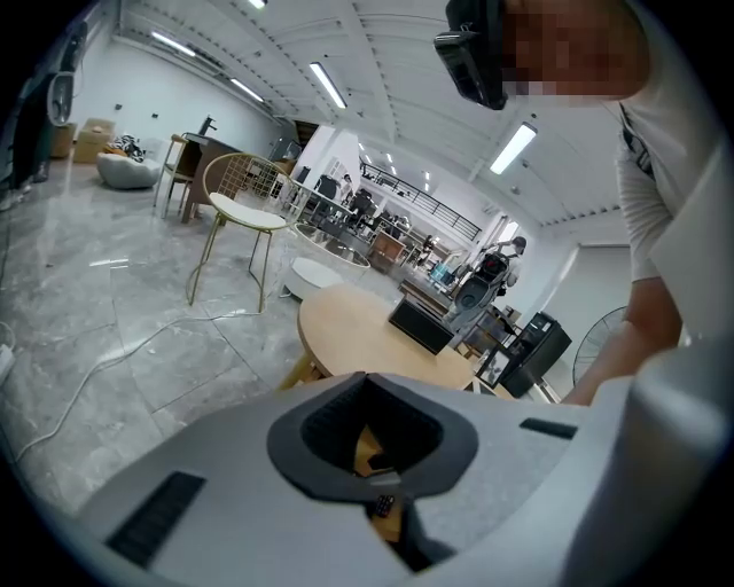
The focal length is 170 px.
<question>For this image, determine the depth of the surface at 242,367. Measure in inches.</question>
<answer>About 22.3 in</answer>
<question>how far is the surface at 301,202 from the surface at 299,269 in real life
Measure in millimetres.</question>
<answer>About 3601 mm</answer>
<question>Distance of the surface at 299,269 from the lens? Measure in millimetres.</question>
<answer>About 1116 mm</answer>
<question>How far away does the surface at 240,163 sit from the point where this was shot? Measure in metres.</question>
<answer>About 1.171 m</answer>
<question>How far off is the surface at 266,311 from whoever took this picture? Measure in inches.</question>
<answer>About 36.1 in</answer>
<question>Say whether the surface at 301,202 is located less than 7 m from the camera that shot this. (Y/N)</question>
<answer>Y</answer>
